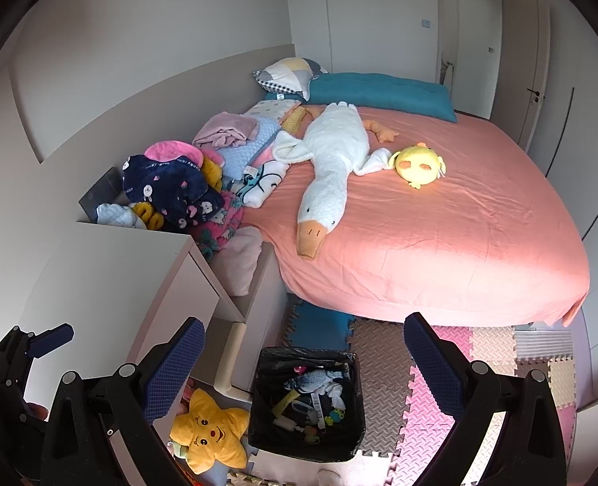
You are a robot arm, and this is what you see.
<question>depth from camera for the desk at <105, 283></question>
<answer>319 millimetres.</answer>
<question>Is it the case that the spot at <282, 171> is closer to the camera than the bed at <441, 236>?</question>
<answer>No.</answer>
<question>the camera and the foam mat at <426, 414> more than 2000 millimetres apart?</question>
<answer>No.</answer>
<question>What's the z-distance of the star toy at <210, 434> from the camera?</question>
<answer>630 millimetres.</answer>
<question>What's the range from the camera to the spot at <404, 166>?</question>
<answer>832 millimetres.</answer>
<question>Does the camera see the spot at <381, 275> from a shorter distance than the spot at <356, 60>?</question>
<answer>Yes.</answer>
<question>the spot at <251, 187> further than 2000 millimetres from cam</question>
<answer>No.</answer>
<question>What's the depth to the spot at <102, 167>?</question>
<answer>546 millimetres.</answer>
